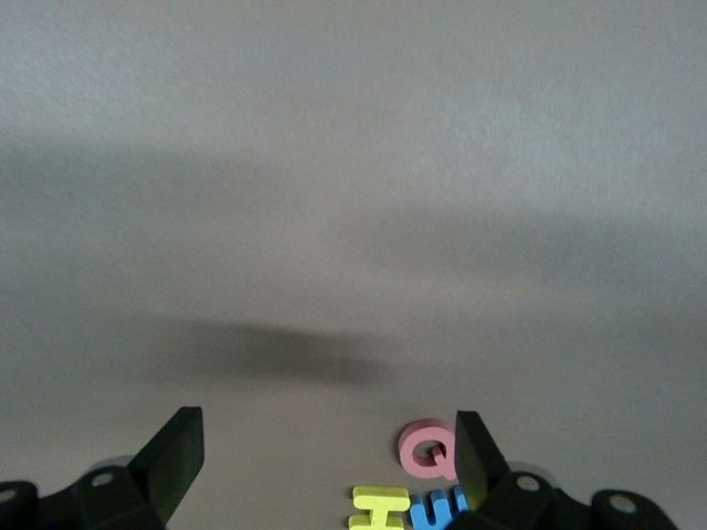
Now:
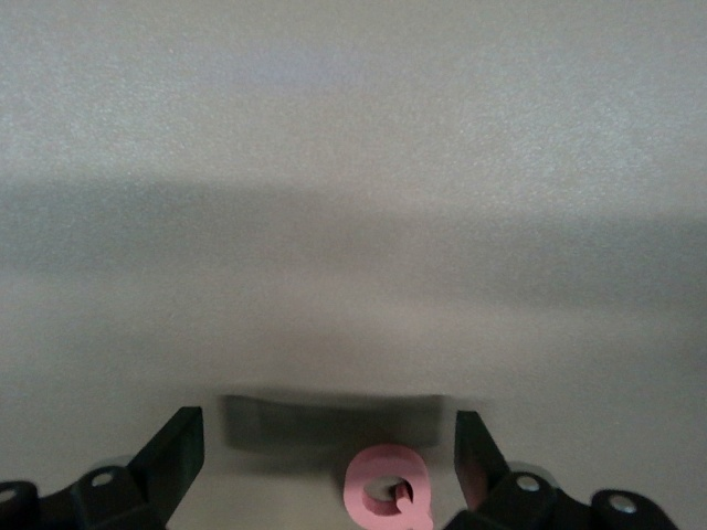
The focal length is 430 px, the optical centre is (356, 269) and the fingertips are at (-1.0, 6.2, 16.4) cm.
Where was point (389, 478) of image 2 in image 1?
[428, 442]
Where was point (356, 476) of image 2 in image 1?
[408, 440]
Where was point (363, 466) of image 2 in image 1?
[413, 435]
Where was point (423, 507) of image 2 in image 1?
[451, 461]
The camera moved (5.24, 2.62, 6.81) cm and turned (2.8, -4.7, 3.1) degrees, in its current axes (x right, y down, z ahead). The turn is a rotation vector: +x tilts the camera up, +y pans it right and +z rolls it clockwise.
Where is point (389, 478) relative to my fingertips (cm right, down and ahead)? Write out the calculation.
Match in image 1: (428, 442)
Lens distortion: small
With the camera's turn undone = (428, 442) rotated by (-2.8, 4.7, -3.1) degrees = (477, 465)
Disparity in x = 477 - 389 = 88 px
Pixels from centre = 477 - 356 = 121 px
Depth = (focal length · move right - pixels from centre · move ahead) / disparity = (430 · 5.24 - 121 · 6.81) / 88 = (2253.2 - 824.01) / 88 = 1429.19 / 88 = 16.2 cm
Right of the camera = (x - centre x) · depth / focal length = (389 - 356) · 16.2 / 430 = 1.2 cm
Down from the camera = (y - centre y) · depth / focal length = (478 - 269) · 16.2 / 430 = 7.9 cm
From the fingertips = (right, down, depth) - fingertips = (1.2, 7.9, 16.2) - (-1.0, 6.2, 16.4) = (2.2, 1.7, -0.2) cm
Between the fingers? maybe
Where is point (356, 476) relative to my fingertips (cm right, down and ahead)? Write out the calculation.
Match in image 1: (408, 440)
Lens distortion: small
With the camera's turn undone = (408, 440) rotated by (-2.8, 4.7, -3.1) degrees = (456, 463)
Disparity in x = 456 - 356 = 100 px
Pixels from centre = 456 - 356 = 100 px
Depth = (focal length · move right - pixels from centre · move ahead) / disparity = (430 · 5.24 - 100 · 6.81) / 100 = (2253.2 - 681) / 100 = 1572.2 / 100 = 15.7 cm
Right of the camera = (x - centre x) · depth / focal length = (356 - 356) · 15.7 / 430 = 0.0 cm
Down from the camera = (y - centre y) · depth / focal length = (476 - 269) · 15.7 / 430 = 7.6 cm
From the fingertips = (right, down, depth) - fingertips = (0.0, 7.6, 15.7) - (-1.0, 6.2, 16.4) = (1.0, 1.4, -0.7) cm
Between the fingers? maybe
